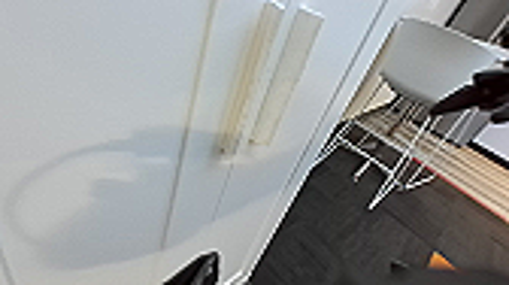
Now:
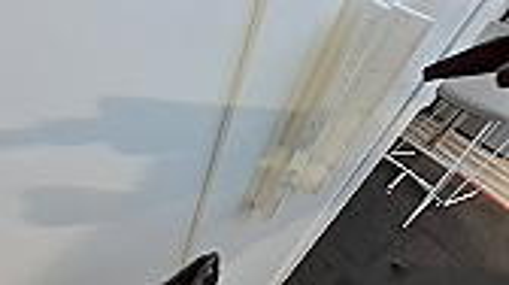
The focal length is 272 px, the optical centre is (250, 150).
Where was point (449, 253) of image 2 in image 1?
[410, 229]
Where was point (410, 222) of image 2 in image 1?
[375, 205]
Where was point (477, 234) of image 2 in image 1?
[433, 213]
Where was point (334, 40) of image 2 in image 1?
[262, 29]
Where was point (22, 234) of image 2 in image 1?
[76, 143]
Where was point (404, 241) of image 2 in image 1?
[370, 221]
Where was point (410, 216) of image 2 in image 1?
[374, 200]
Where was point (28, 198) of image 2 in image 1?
[82, 117]
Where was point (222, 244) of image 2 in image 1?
[200, 190]
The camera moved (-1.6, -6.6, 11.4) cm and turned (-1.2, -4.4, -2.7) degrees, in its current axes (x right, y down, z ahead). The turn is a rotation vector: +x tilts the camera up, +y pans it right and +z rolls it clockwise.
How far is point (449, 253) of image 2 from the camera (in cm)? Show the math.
Same point in image 1: (410, 229)
Lens distortion: small
Without the rotation = (410, 229) rotated by (1.2, 4.4, 2.7) degrees = (434, 235)
Disparity in y = 235 - 253 = -18 px
Pixels from centre = 235 - 150 = 85 px
Depth = (focal length * move down - pixels from centre * move ahead) / disparity = (272 * (-6.6) - 85 * 11.4) / (-18) = (-1795.2 - 969) / (-18) = -2764.2 / (-18) = 153.6 cm
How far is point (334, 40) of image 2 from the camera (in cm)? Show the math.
Same point in image 1: (262, 29)
Lens distortion: small
Without the rotation = (262, 29) rotated by (1.2, 4.4, 2.7) degrees = (289, 22)
Disparity in x = 289 - 334 = -45 px
Pixels from centre = 289 - 250 = 39 px
Depth = (focal length * move right - pixels from centre * move ahead) / disparity = (272 * (-1.6) - 39 * 11.4) / (-45) = (-435.2 - 444.6) / (-45) = -879.8 / (-45) = 19.6 cm
